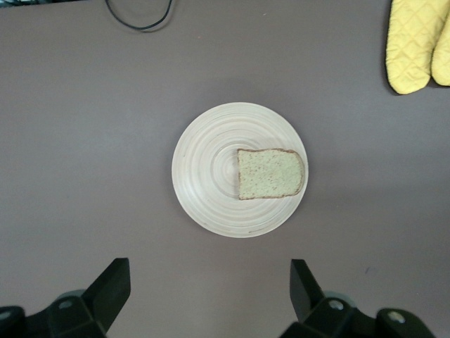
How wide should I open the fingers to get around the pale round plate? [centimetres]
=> 30.0 cm
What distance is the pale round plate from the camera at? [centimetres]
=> 62.7 cm
